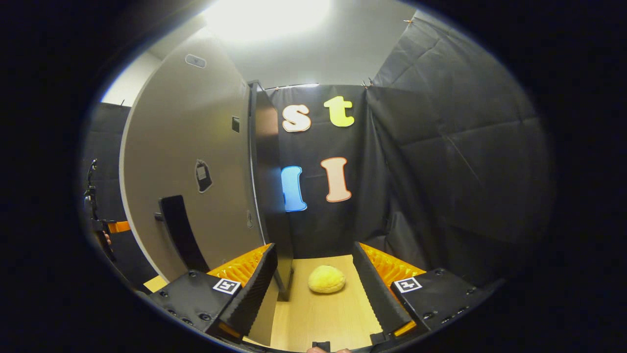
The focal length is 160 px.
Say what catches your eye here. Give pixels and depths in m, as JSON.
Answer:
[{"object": "cabinet door", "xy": [191, 161], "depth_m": 0.172}]

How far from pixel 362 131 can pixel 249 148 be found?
880 mm

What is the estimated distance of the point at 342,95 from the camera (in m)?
1.022

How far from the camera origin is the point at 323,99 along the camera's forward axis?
3.296 ft

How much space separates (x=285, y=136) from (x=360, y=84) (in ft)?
2.792

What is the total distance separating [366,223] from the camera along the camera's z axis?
1.026 m

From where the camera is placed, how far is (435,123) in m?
0.429

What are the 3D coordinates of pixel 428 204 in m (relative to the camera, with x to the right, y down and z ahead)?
(0.532, 0.128, 0.583)

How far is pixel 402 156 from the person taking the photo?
0.740m

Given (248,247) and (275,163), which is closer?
(248,247)

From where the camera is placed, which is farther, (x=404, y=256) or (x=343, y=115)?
(x=343, y=115)

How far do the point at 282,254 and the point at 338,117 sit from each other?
3.284ft

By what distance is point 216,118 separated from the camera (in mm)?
230

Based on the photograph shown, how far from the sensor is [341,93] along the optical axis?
1023 millimetres

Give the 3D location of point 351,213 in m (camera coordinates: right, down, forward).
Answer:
(0.259, 0.260, 1.040)

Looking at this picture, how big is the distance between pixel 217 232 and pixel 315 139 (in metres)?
0.888

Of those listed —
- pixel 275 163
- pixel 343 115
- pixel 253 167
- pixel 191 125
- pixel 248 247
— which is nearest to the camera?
pixel 191 125

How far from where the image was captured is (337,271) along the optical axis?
601 millimetres
